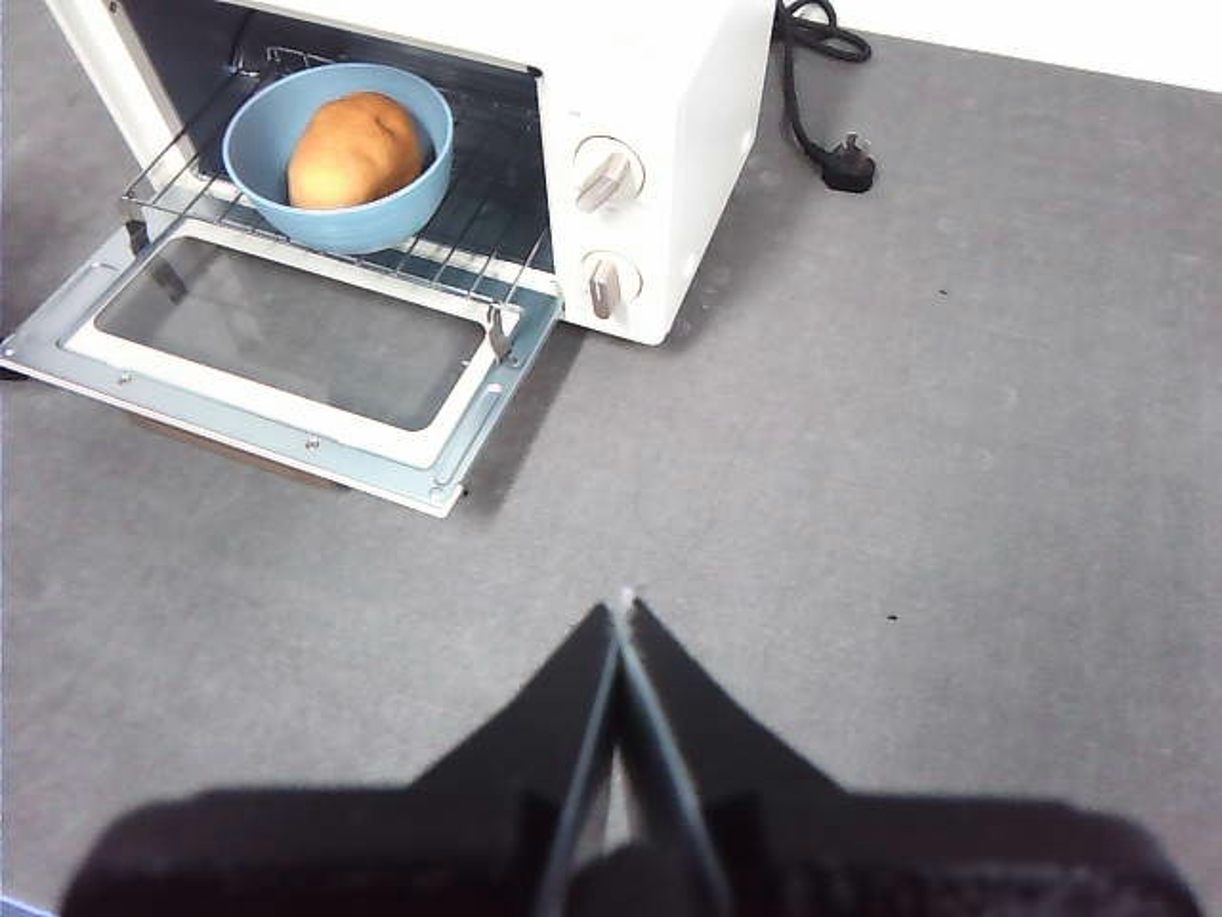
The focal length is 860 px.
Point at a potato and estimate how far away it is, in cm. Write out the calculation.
Pixel: (354, 151)
Edge pixels: (291, 157), (421, 141)
Size in the image = sqrt((421 - 291)^2 + (157 - 141)^2) = 131 px
True size ≈ 6.8 cm
Depth = focal length * true size / size in the image = 860 * 6.8 / 131 = 44.6 cm
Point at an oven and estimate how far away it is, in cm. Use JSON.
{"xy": [650, 115], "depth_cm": 39.2}
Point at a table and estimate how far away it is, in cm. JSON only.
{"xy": [955, 480], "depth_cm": 50.8}
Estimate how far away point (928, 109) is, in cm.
69.0
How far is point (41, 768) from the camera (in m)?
0.416
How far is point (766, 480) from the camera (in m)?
0.508
